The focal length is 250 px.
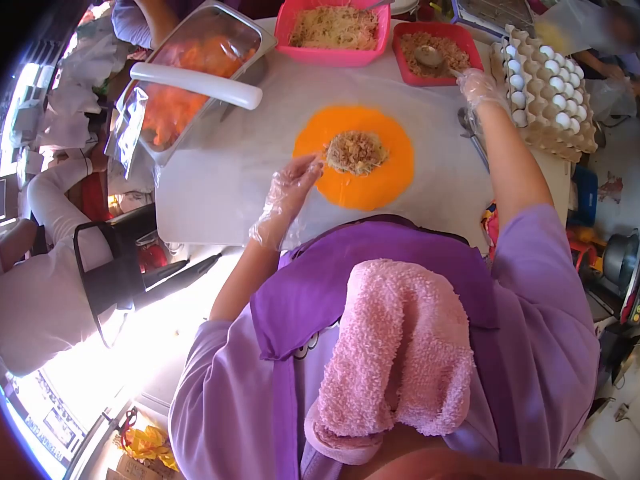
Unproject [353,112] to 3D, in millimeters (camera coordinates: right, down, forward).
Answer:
(66, -278, 477)

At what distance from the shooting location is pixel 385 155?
1.580 feet

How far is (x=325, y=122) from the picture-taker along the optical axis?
48.8 centimetres

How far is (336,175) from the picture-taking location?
1.663 feet

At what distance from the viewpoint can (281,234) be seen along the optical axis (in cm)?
38.0

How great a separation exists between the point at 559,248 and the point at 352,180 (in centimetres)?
41.0

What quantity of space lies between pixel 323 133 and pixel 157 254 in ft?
4.34

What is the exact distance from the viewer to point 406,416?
0.325ft

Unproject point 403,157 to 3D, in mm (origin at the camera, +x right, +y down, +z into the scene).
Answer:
(176, -182, 490)

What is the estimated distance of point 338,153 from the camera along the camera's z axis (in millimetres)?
471

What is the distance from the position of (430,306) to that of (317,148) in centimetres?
45.4

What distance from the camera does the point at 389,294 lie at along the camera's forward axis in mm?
115

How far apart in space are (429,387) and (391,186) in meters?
0.46

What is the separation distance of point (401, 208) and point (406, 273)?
1.408 feet

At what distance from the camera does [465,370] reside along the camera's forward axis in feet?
0.32

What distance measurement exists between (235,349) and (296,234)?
0.869 feet

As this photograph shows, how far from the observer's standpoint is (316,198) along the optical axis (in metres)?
0.52

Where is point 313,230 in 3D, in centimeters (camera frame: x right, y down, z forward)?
(-1.4, -2.1, 53.5)
